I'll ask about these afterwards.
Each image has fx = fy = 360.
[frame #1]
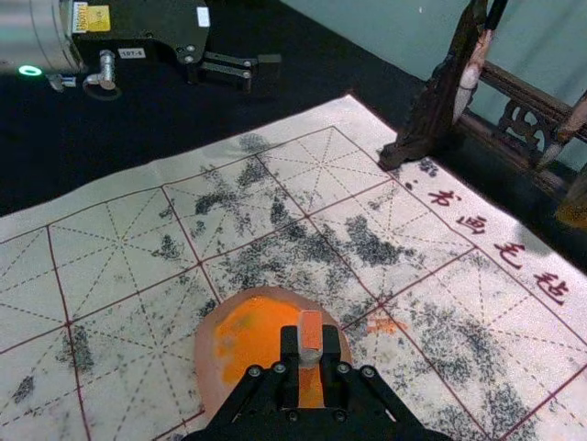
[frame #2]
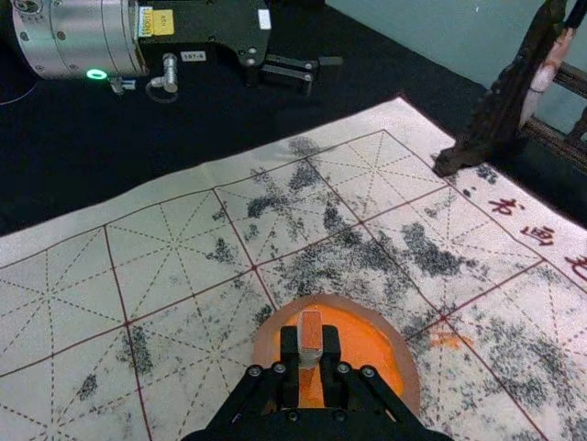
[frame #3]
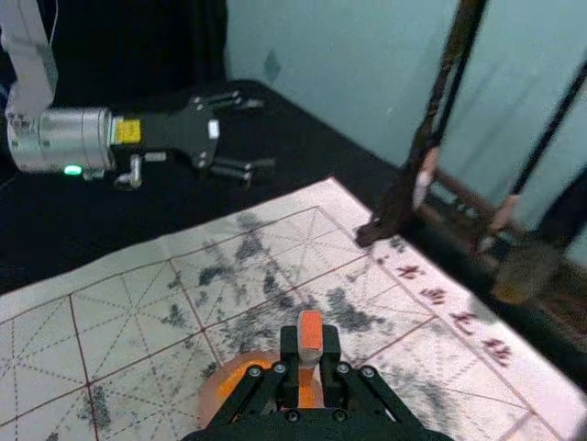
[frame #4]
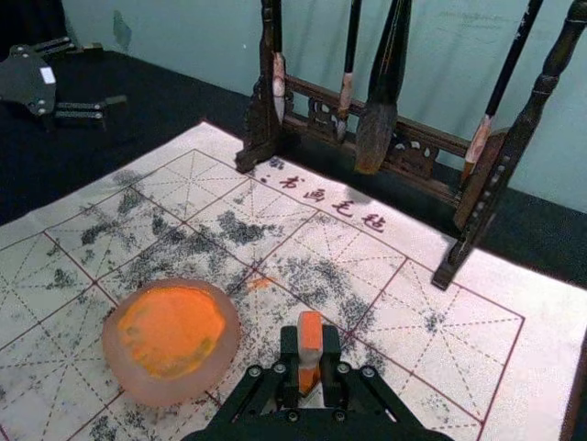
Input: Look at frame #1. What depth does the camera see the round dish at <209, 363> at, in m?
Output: The round dish at <209, 363> sits about 0.219 metres away.
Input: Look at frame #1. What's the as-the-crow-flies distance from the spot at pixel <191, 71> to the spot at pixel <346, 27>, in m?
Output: Roughly 0.371 metres in a straight line.
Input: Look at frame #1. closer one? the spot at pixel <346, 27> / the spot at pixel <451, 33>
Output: The spot at pixel <451, 33> is in front.
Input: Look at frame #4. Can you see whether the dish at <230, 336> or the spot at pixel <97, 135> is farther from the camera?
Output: I think the spot at pixel <97, 135>.
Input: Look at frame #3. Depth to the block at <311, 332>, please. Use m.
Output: It's roughly 0.144 metres from the lens.
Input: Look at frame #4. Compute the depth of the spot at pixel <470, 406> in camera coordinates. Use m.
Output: About 0.236 metres.
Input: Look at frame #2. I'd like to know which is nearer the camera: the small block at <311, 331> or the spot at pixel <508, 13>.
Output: That would be the small block at <311, 331>.
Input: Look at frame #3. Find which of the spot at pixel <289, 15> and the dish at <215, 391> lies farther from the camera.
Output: The spot at pixel <289, 15>, I'd say.
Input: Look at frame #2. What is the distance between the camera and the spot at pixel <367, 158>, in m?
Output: 0.359 metres or so.
